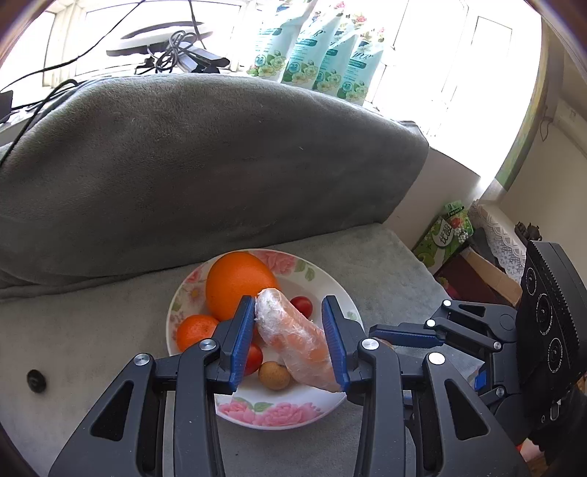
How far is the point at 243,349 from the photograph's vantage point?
0.085 m

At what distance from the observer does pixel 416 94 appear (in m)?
1.160

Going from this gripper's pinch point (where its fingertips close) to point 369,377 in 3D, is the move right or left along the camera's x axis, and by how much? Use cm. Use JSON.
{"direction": "right", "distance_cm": 2.8}

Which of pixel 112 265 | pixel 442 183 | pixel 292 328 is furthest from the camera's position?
pixel 442 183

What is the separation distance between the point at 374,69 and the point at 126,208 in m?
0.480

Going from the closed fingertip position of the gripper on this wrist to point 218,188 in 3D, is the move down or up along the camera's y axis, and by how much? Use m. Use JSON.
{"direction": "up", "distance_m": 0.086}

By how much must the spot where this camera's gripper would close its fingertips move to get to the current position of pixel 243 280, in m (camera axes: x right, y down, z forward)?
(-0.035, -0.007, 0.040)

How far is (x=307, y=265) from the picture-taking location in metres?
0.250

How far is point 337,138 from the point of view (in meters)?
0.223

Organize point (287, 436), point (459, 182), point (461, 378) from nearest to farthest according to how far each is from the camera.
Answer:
point (461, 378) → point (287, 436) → point (459, 182)

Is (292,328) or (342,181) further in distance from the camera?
(342,181)

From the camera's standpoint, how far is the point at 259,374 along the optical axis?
0.160 meters

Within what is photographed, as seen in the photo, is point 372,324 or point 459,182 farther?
point 459,182

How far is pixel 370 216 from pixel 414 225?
28.3 cm

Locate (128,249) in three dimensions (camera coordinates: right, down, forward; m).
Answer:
(-0.157, 0.006, 0.180)

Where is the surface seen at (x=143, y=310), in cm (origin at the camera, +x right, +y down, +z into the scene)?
(-14.5, 6.6, 18.4)

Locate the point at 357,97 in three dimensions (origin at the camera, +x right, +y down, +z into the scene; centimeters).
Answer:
(14.2, -30.4, 38.3)

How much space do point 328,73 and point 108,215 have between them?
1.366 ft

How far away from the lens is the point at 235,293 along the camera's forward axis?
165 millimetres

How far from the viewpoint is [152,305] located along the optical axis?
7.53 inches

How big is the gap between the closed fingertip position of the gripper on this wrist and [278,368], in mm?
73

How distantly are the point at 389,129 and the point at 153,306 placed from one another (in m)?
0.349

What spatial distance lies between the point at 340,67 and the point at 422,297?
43.1cm

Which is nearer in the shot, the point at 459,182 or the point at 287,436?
the point at 287,436

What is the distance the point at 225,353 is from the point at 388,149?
30.8cm

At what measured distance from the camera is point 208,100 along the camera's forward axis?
0.136 m

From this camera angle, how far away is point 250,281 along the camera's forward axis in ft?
0.563
